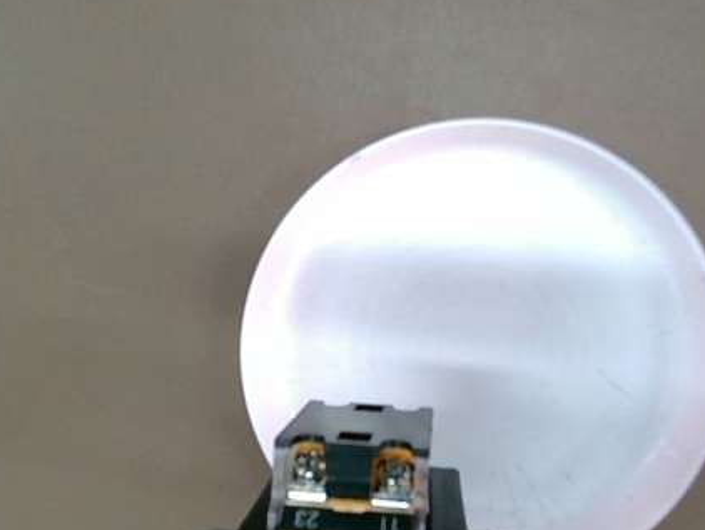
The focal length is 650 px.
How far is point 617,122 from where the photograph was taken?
0.790ft

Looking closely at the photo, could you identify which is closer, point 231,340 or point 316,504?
point 316,504

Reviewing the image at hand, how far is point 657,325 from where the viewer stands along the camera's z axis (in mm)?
237

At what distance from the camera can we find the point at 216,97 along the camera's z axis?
27.0 centimetres

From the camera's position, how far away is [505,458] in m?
0.257

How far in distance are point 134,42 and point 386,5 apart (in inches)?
4.13

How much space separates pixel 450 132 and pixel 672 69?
88mm

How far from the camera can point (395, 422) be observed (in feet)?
0.439

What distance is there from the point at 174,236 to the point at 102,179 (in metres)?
0.039

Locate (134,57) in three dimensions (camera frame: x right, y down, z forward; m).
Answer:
(-0.089, -0.085, 0.274)

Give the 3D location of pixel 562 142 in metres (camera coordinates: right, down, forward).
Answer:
(0.077, -0.045, 0.231)

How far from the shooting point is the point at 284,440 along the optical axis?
12.1 centimetres

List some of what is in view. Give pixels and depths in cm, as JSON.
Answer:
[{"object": "orange switch", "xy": [355, 497], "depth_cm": 11.3}]

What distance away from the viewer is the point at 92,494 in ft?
0.983

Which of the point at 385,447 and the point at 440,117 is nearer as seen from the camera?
the point at 385,447

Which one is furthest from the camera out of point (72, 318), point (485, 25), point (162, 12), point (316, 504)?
point (72, 318)

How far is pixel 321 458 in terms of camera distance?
4.68 inches

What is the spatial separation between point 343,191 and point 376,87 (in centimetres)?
4.4
